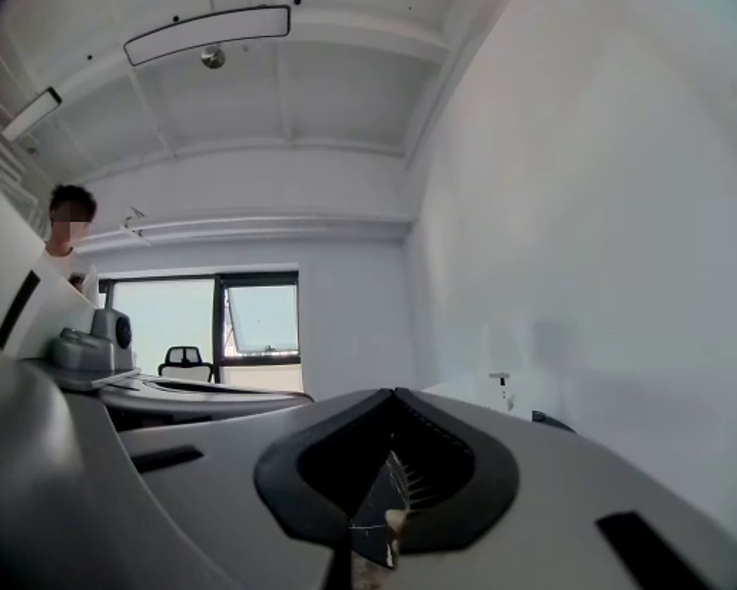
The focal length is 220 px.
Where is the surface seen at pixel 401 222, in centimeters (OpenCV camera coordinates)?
(27.1, -61.5, 175.8)

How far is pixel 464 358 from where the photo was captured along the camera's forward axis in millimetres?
1165

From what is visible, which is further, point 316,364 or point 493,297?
point 316,364

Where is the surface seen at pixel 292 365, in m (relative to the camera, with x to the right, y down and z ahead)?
(-0.737, 0.680, 2.027)

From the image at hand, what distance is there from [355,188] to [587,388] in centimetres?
227.8

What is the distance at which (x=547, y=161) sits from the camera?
0.52m

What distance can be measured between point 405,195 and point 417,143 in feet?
1.79

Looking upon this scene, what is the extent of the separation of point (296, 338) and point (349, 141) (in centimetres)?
221.5

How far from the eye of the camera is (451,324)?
4.242 feet

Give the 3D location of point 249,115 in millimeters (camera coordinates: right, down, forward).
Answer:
(-1301, -1824, 1735)

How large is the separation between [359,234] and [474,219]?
116.3 cm

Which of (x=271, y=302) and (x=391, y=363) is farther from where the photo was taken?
(x=271, y=302)

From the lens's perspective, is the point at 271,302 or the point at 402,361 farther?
the point at 271,302

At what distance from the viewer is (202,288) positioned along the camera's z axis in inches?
81.54

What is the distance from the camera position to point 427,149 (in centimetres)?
140.9

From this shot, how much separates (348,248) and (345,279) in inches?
12.27

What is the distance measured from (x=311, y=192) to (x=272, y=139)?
88.0 cm

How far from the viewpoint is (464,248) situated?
1.10 metres

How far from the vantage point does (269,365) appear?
6.605 feet

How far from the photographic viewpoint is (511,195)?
2.360 feet

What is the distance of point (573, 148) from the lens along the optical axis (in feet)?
1.35
